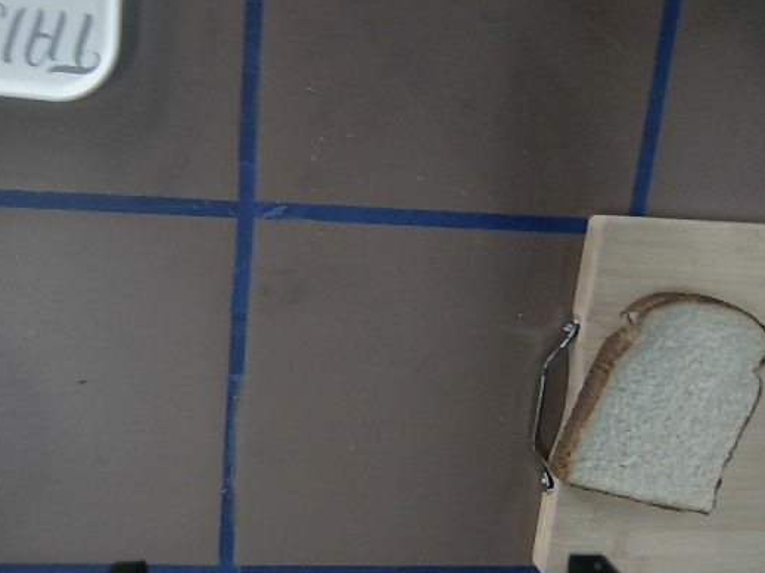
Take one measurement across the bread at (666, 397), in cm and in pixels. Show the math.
Actual size ≈ 13.2 cm
Edges: (625, 497), (708, 298)
Size in the image = √((708 - 625)² + (497 - 298)²) = 216 px
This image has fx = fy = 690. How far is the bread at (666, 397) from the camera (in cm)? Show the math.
Depth = focal length × actual size / size in the image = 690 × 13.2 / 216 = 42.2 cm
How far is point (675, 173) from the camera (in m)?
0.414
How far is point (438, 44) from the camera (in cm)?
38.7
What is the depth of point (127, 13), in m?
0.372
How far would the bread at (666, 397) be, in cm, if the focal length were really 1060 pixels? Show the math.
Depth = focal length × actual size / size in the image = 1060 × 13.2 / 216 = 64.8 cm
